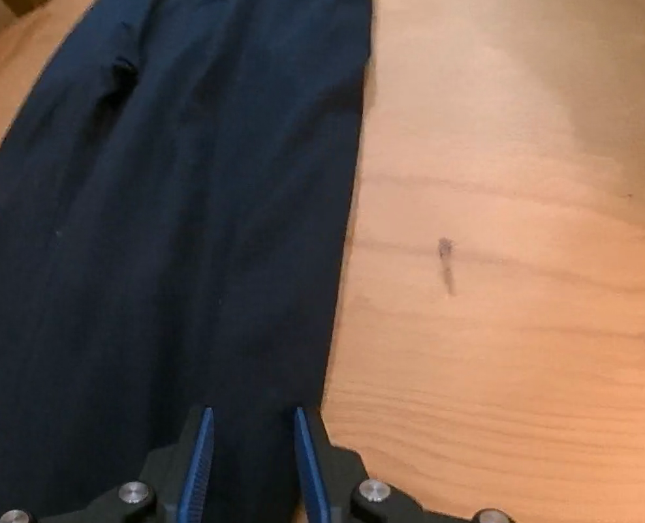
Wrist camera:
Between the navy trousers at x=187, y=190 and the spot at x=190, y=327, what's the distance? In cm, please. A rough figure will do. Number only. 6
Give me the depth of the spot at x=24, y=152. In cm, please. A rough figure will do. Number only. 20
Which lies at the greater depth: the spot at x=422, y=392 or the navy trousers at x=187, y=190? navy trousers at x=187, y=190
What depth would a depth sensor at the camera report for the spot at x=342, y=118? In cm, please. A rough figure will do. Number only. 18
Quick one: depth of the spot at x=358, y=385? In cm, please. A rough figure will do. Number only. 13
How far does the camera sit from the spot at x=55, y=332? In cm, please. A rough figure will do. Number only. 15
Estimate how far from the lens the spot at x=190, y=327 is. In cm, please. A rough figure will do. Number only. 15
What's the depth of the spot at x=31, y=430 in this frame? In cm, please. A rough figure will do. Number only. 13
